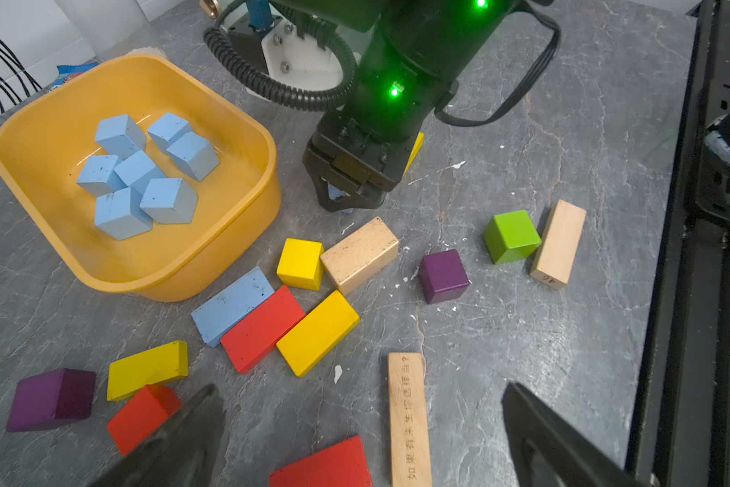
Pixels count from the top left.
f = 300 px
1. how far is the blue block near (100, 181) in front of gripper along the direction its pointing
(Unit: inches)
Approx. 8.0 in.
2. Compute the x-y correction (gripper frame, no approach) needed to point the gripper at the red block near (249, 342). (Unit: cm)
To line the gripper up with the red block near (249, 342) in its own frame, it should move 8.4 cm to the left and 8.9 cm down.
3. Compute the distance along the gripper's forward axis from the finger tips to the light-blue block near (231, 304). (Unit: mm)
Estimated 122 mm.
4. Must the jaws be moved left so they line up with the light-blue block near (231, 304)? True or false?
true
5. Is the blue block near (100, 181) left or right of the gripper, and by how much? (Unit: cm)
That's 24.3 cm to the left.
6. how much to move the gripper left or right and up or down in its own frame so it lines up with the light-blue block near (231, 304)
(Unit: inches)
Move 4.1 in to the left and 3.0 in down.
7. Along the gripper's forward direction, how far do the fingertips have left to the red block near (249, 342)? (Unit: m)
0.100 m.
